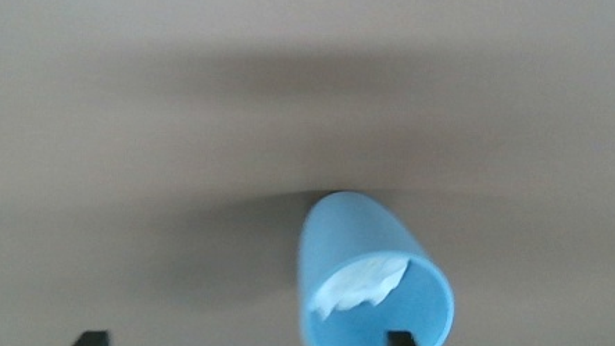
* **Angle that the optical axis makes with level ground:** 67°
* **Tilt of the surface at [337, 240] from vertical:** 7°
